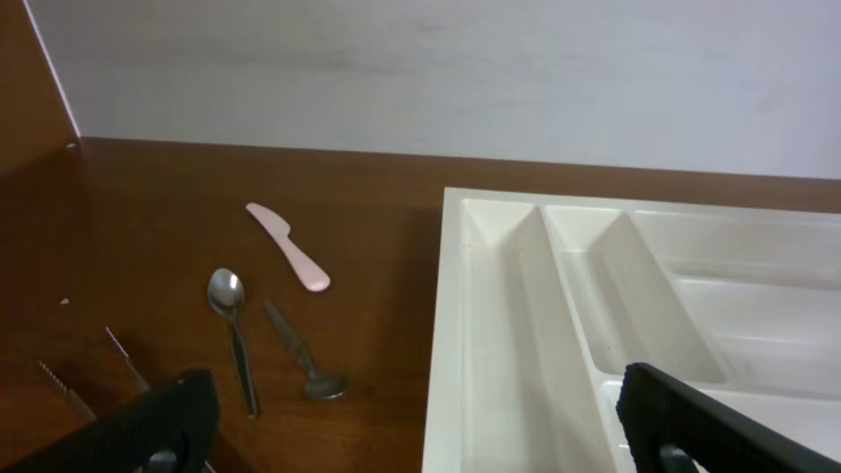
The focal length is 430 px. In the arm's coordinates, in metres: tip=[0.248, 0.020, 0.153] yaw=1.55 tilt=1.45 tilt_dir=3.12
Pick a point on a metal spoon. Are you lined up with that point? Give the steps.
Metal spoon: pixel (226, 291)
Spot straight below the gripper: below the picture
Offset right in the picture ≈ -0.154 m
Offset up in the picture ≈ 0.205 m
Picture right, in the arm's axes = (cos(yaw), sin(yaw)) = (cos(1.55), sin(1.55)) = (0.021, 1.000)
Picture up, in the arm's axes = (-sin(yaw), cos(yaw)) = (-1.000, 0.021)
Move = offset right × picture right + offset up × picture up = -0.154 × (0.021, 1.000) + 0.205 × (-1.000, 0.021) = (-0.208, -0.150) m
New position = tip + move = (0.248, 0.020) + (-0.208, -0.150) = (0.040, -0.130) m
Length of the move = √((-0.208)² + (-0.150)²) = 0.256 m
Lined up (within 0.02 m)? 0.256 ≥ 0.02, so no
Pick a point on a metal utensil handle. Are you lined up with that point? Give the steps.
Metal utensil handle: pixel (284, 330)
Spot straight below the gripper: below the picture
Offset right in the picture ≈ -0.101 m
Offset up in the picture ≈ 0.176 m
Picture right, in the arm's axes = (cos(yaw), sin(yaw)) = (cos(1.55), sin(1.55)) = (0.021, 1.000)
Picture up, in the arm's axes = (-sin(yaw), cos(yaw)) = (-1.000, 0.021)
Move = offset right × picture right + offset up × picture up = -0.101 × (0.021, 1.000) + 0.176 × (-1.000, 0.021) = (-0.178, -0.097) m
New position = tip + move = (0.248, 0.020) + (-0.178, -0.097) = (0.070, -0.077) m
Length of the move = √((-0.178)² + (-0.097)²) = 0.203 m
Lined up (within 0.02 m)? 0.203 ≥ 0.02, so no
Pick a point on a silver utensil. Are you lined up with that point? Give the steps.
Silver utensil: pixel (141, 381)
Spot straight below the gripper: below the picture
Offset right in the picture ≈ -0.184 m
Offset up in the picture ≈ 0.124 m
Picture right, in the arm's axes = (cos(yaw), sin(yaw)) = (cos(1.55), sin(1.55)) = (0.021, 1.000)
Picture up, in the arm's axes = (-sin(yaw), cos(yaw)) = (-1.000, 0.021)
Move = offset right × picture right + offset up × picture up = -0.184 × (0.021, 1.000) + 0.124 × (-1.000, 0.021) = (-0.128, -0.181) m
New position = tip + move = (0.248, 0.020) + (-0.128, -0.181) = (0.120, -0.161) m
Length of the move = √((-0.128)² + (-0.181)²) = 0.222 m
Lined up (within 0.02 m)? 0.222 ≥ 0.02, so no
